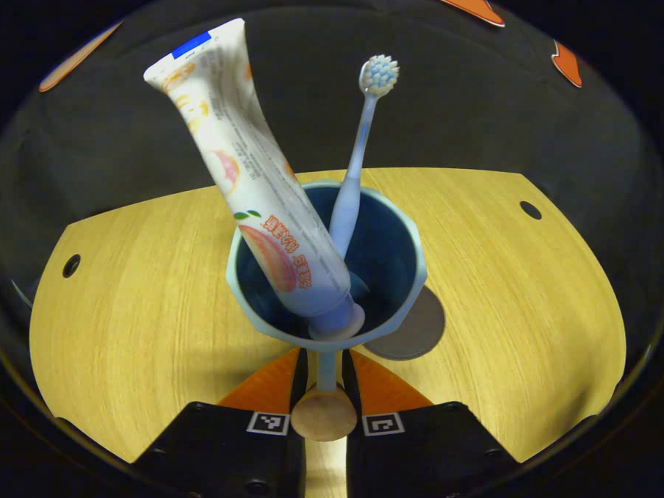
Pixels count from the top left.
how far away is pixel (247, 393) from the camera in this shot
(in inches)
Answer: 3.0 in
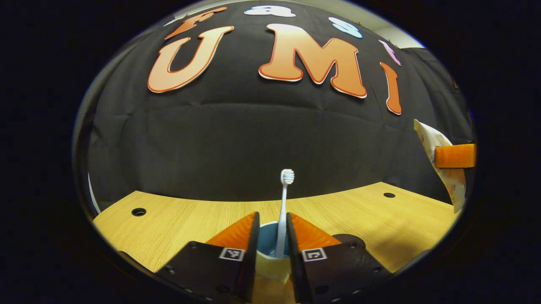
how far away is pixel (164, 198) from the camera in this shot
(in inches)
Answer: 14.0 in
